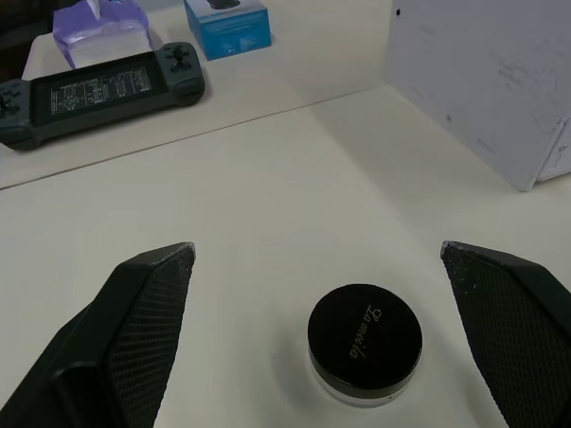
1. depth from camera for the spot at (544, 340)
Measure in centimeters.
6.4 cm
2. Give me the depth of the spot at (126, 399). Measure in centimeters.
6.1 cm
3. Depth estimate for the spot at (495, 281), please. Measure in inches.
3.1 in
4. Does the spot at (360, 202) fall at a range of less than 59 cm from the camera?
yes
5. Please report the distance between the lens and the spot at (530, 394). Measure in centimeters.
6.7 cm
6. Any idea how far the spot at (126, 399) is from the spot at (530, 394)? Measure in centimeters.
7.1 cm
